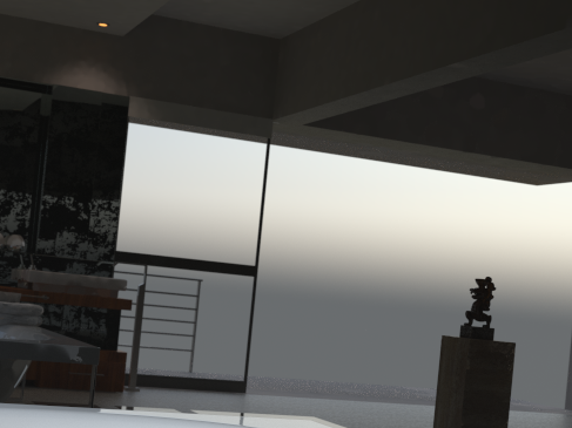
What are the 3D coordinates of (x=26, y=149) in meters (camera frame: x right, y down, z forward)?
(-0.90, -0.23, 3.61)

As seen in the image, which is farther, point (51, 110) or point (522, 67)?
point (522, 67)

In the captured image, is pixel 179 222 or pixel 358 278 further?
pixel 358 278

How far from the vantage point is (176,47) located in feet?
12.6

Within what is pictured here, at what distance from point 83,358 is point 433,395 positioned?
1459 mm

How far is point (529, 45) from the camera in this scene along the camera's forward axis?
448 cm

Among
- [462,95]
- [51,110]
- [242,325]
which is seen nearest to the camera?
[51,110]

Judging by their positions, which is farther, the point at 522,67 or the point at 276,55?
the point at 522,67

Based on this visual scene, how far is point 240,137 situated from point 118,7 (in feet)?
2.13

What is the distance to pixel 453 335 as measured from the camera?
4284mm

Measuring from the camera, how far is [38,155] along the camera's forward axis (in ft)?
11.9

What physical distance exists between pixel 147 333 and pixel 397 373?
1.06 metres

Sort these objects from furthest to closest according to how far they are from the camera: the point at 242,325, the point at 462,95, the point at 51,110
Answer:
the point at 462,95
the point at 242,325
the point at 51,110

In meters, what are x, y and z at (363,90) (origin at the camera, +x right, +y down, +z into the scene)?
(0.30, -0.48, 4.15)

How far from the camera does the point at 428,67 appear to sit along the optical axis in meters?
4.28

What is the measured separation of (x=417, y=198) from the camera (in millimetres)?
4237

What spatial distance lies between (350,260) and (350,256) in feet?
0.06

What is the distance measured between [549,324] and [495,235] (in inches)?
18.4

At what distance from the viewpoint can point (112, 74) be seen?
12.3ft

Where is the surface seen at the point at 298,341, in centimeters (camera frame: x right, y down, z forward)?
(5, 49, 400)

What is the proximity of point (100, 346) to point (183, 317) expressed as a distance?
331 millimetres

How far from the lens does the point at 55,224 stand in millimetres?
3639

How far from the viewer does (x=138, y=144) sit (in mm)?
3772
